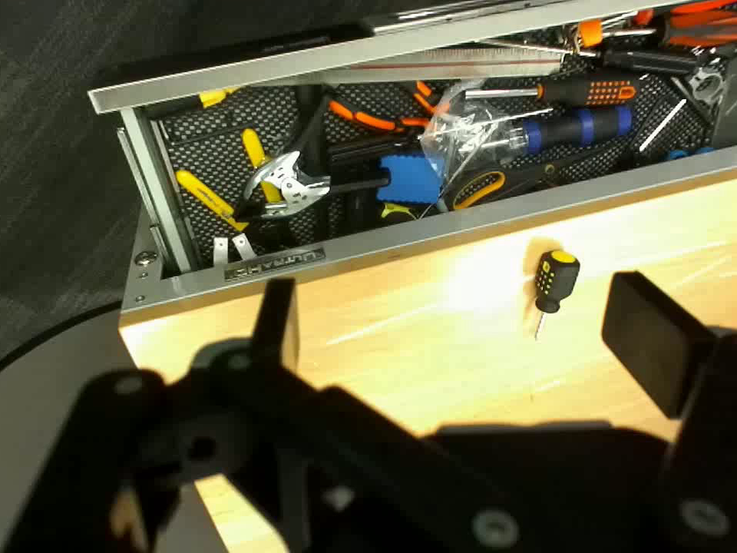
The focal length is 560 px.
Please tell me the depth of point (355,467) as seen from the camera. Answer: Point (355,467) sits about 8.0 cm away.
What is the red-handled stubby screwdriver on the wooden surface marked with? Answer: Its handle is black and yellow, not red.
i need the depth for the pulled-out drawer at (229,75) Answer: Somewhere near 48.2 cm.
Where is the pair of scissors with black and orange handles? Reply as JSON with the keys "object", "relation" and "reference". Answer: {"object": "scissors", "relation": "in", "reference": "drawer"}
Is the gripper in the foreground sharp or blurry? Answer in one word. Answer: Blurry
